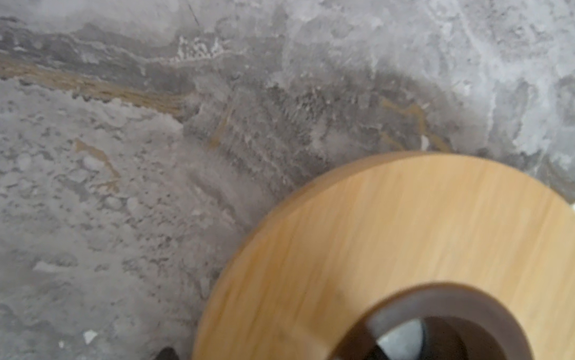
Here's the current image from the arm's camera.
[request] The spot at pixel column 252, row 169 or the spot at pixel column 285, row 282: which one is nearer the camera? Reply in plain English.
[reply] When the spot at pixel column 252, row 169 and the spot at pixel column 285, row 282 are compared by distance to the camera, the closer is the spot at pixel column 285, row 282.
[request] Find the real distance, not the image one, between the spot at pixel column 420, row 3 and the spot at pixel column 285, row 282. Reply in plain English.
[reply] The spot at pixel column 420, row 3 and the spot at pixel column 285, row 282 are 0.086 metres apart.
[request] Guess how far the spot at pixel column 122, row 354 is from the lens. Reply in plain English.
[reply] In this image, the depth of the spot at pixel column 122, row 354 is roughly 0.102 metres.
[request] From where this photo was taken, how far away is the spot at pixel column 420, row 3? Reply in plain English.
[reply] The scene depth at the spot at pixel column 420, row 3 is 0.106 metres.
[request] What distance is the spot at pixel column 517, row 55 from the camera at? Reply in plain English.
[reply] From the viewpoint of this photo, the spot at pixel column 517, row 55 is 0.116 metres away.
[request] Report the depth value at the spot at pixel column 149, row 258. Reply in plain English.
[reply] The depth of the spot at pixel column 149, row 258 is 0.099 metres.
